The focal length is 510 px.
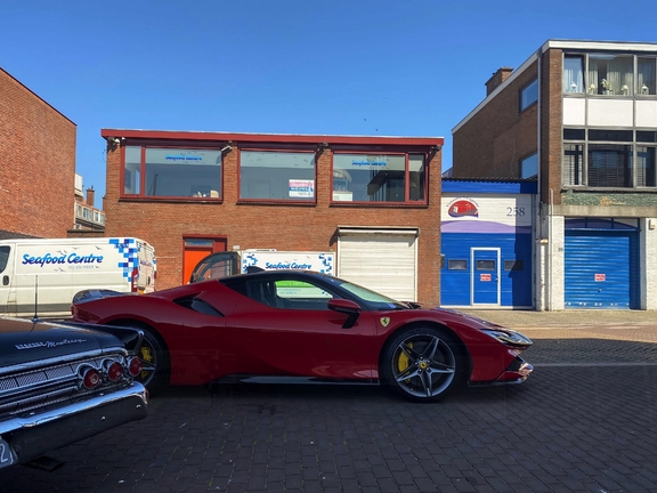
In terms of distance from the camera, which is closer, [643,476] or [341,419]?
[643,476]

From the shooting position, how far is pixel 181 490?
307cm

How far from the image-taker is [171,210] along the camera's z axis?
16301 millimetres

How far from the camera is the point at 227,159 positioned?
1649 centimetres

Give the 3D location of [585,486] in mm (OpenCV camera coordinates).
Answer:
(1598, 1493, 3190)

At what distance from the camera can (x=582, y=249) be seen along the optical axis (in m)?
17.5

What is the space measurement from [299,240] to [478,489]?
44.9ft

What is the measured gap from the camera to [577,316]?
51.3 feet

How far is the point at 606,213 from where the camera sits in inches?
680

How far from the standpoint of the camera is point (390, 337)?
16.1ft

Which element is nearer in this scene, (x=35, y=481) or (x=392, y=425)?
(x=35, y=481)

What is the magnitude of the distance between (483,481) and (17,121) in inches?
1061

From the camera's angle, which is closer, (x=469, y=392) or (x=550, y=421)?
(x=550, y=421)

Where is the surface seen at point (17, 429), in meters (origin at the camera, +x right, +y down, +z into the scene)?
(-1.50, 0.88, 2.42)

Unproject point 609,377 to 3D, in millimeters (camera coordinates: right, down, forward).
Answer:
(3434, 1596, 6274)

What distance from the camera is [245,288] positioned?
5251mm

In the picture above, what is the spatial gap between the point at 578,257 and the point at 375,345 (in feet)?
49.2

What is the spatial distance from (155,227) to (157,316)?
11894mm

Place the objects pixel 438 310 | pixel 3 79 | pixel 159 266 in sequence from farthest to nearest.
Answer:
pixel 3 79
pixel 159 266
pixel 438 310

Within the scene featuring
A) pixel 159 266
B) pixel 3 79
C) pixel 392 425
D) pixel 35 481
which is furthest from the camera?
pixel 3 79

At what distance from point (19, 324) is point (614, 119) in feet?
62.7

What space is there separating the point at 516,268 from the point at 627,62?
8.10 metres

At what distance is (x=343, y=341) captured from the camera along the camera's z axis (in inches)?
192
